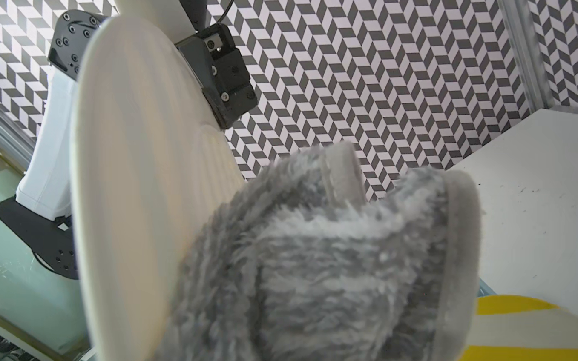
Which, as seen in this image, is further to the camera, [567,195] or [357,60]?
[357,60]

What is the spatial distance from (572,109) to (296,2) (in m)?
0.56

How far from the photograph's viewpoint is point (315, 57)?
0.62 m

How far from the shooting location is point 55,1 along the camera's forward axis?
0.53 meters

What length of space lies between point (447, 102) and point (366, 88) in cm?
18.6

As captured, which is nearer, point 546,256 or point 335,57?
point 546,256

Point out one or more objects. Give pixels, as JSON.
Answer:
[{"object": "fluffy grey cloth", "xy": [310, 280]}]

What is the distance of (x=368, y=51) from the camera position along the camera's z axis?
621mm

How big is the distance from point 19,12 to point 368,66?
669 millimetres

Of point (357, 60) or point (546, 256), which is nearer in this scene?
point (546, 256)

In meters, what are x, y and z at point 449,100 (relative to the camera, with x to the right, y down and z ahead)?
(0.356, -0.163, 0.665)

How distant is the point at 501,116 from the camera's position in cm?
67.6

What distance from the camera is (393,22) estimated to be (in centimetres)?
60.2

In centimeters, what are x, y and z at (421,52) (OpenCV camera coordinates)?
(27.3, -24.3, 62.6)

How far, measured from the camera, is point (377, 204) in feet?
0.23

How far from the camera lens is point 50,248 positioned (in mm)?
338

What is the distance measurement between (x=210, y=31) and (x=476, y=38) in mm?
597

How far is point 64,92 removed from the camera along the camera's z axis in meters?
0.29
